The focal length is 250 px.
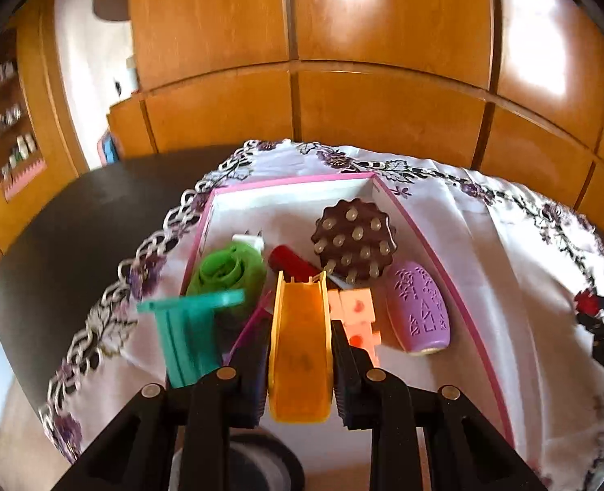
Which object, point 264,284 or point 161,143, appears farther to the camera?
point 161,143

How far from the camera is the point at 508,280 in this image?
0.190 metres

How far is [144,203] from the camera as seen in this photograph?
12.88 inches

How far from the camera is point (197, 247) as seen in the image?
0.652ft

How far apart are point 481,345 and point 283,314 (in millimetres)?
123

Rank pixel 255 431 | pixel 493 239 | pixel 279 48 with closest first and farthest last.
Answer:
pixel 255 431
pixel 493 239
pixel 279 48

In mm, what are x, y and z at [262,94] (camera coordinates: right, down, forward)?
(-76, -297, 420)

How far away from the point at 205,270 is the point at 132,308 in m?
0.102

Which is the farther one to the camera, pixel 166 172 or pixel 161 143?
pixel 161 143

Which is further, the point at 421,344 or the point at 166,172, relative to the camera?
the point at 166,172

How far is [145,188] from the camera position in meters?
0.370

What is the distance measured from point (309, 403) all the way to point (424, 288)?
110 mm

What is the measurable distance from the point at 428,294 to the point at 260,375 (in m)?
0.122

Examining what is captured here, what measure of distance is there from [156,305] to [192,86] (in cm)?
51.1

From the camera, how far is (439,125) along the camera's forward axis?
1.264ft

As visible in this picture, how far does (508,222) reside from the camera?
0.264 metres

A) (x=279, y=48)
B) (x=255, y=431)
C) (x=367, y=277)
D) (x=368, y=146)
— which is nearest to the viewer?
(x=255, y=431)

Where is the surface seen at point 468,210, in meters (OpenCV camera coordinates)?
(0.218, -0.049, 0.274)

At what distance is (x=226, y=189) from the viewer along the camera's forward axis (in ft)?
0.862

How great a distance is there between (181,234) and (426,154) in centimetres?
45.5

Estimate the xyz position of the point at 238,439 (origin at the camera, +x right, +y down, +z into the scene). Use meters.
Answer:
(-0.037, 0.111, 0.109)

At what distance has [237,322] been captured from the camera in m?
0.141

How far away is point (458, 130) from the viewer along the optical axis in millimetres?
378
